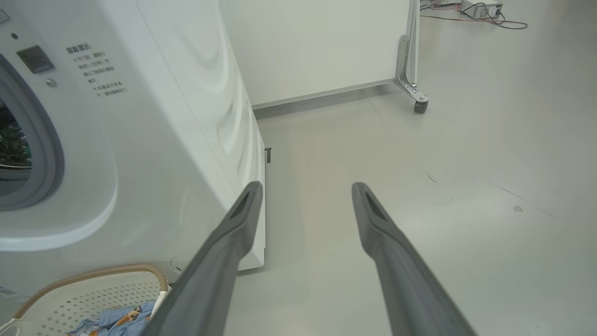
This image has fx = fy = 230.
<question>How far back from the lens is the white wheeled partition near <326, 46>? Roughly is fine.</question>
<answer>Somewhere near 76 centimetres.</answer>
<question>Is the surface at <407, 88> set back farther from the camera than the surface at <242, 19>?</question>
<answer>Yes</answer>
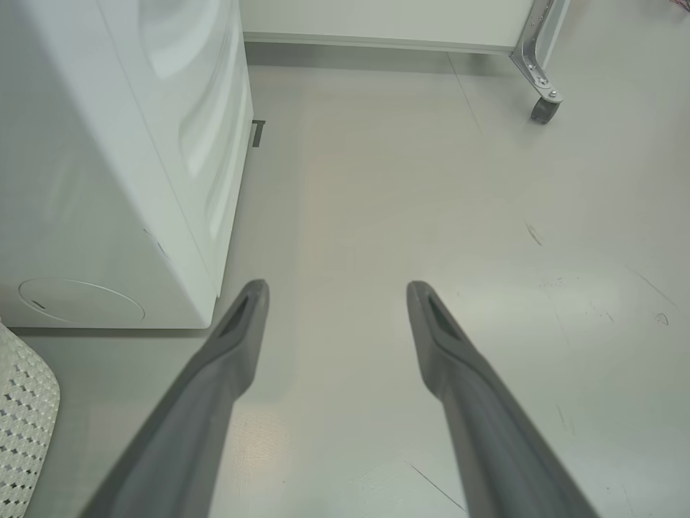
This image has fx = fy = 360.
<question>How far back from the lens is the wheeled metal leg near <540, 107>? Roughly is fine.</question>
<answer>Somewhere near 70 centimetres.</answer>
<question>Is the surface at <490, 52> set back farther from the camera than the basket near <21, 403>?</question>
<answer>Yes</answer>
